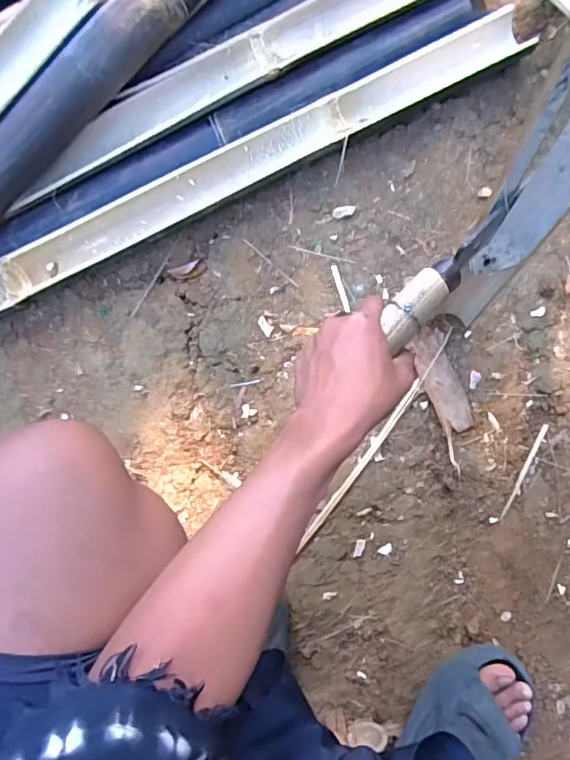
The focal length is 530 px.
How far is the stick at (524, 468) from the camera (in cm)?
63.5
